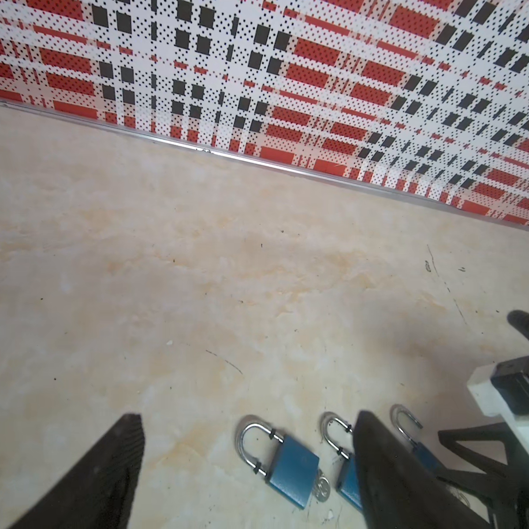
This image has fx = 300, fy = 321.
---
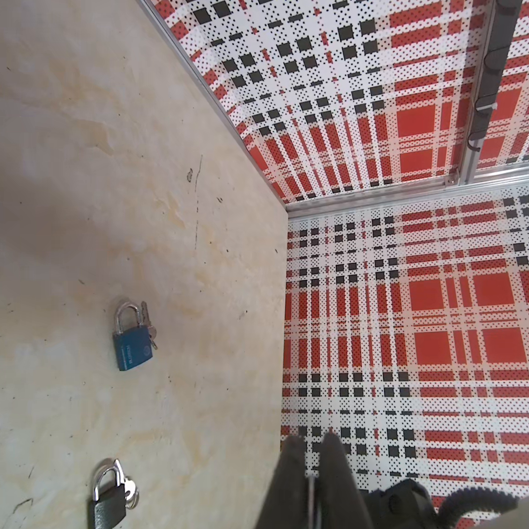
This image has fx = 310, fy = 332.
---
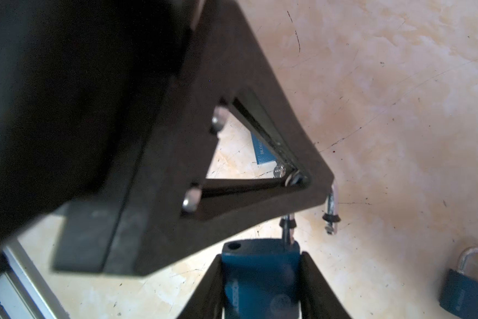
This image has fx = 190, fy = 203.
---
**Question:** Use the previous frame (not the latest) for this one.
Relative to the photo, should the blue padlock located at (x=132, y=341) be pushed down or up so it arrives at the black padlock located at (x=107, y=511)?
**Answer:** down

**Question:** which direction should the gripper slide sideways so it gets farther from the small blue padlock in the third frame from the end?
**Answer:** left

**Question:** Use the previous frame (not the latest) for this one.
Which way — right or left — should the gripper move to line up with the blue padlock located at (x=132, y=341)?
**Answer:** left

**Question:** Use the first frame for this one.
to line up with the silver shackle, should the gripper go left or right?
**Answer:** right

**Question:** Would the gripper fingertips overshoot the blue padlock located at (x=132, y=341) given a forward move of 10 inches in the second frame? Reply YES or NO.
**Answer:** YES.

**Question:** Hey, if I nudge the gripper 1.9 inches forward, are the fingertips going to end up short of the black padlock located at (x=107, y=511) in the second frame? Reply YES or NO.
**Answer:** YES.

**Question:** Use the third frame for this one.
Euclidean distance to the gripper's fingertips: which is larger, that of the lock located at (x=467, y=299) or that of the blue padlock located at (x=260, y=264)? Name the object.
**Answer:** lock

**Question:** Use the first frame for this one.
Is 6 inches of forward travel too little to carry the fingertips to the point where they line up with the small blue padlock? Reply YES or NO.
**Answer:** NO.

